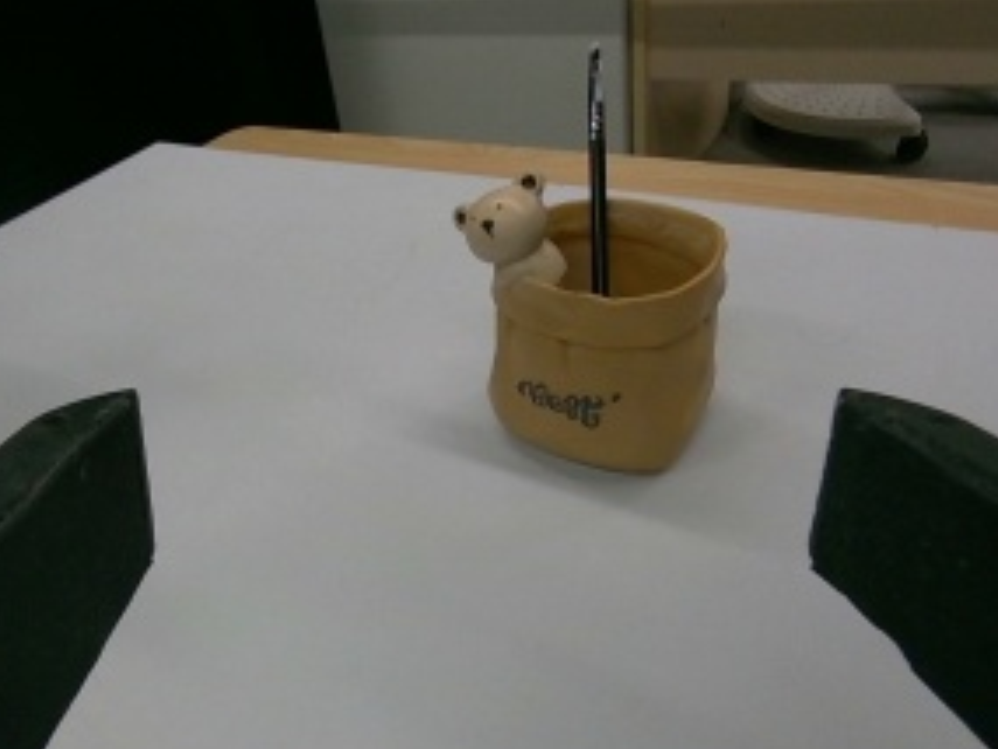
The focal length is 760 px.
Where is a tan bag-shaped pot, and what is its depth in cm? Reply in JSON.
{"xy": [600, 372], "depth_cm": 24.9}
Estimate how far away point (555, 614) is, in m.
0.24
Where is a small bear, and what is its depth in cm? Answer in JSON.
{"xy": [502, 222], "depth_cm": 24.1}
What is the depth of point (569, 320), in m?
0.24
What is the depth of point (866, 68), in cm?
126.6
